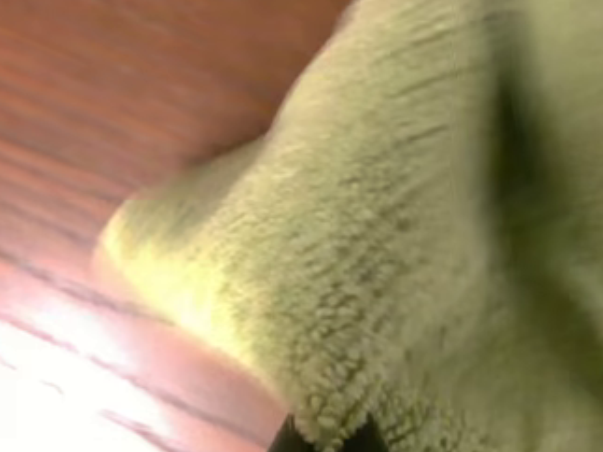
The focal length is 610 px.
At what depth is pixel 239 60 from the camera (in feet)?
0.605

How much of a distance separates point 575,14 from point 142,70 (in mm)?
132

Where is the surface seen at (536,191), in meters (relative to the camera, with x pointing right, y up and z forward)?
(0.072, 0.010, 0.182)

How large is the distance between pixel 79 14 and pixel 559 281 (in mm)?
167

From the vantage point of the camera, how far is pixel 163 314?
0.631ft

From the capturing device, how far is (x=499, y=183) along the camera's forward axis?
0.179m

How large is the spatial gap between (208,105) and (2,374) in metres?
0.108

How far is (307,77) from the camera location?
173 mm

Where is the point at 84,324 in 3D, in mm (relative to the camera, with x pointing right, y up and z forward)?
(-68, -31, 194)

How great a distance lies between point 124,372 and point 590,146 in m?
0.162

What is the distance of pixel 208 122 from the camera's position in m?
0.186

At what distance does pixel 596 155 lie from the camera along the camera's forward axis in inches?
7.15

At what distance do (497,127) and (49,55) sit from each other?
13.7 centimetres

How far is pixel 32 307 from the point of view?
19.4 cm

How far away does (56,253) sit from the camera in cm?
19.2

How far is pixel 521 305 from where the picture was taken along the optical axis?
0.571 feet

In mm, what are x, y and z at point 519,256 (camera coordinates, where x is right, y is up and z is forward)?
(66, -9, 179)

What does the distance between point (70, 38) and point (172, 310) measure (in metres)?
0.088
